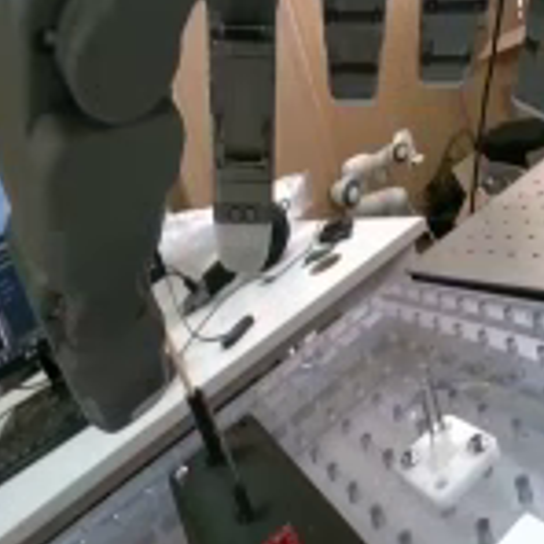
**Question:** Which one is deeper in the image, the black plate at (251,494) or point (387,314)?
**Answer:** Point (387,314) is further.

**Question:** Who's closer to the camera, point (262,464) or point (453,159)?
**Answer:** Point (262,464) is the nearer one.

**Question:** Checking: how far is point (299,27) from my camera right now?
**Answer:** That's 284.0 centimeters.

**Question:** How far does point (251,439) lie from the point of view of this shot?
**Answer:** Estimated at 35.5 centimeters.

**Question:** How much distance separates the camera from point (520,358)?
**Answer:** Depth: 28.7 centimeters.

